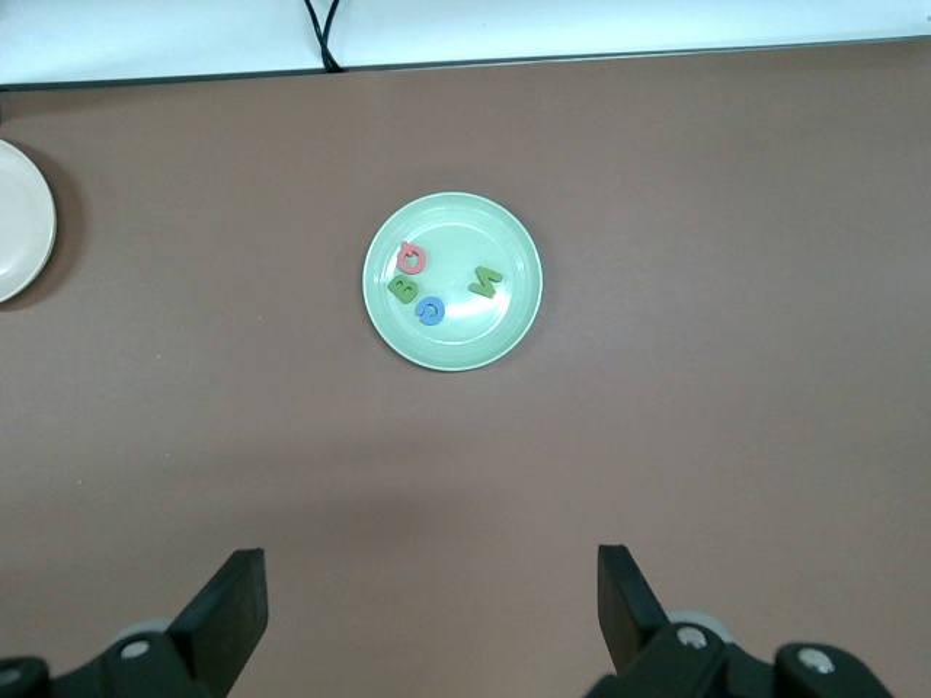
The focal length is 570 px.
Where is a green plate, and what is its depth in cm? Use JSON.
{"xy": [451, 272], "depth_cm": 64.2}
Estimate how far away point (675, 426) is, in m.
0.64
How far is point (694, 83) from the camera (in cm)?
65.8
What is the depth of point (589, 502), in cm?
64.0
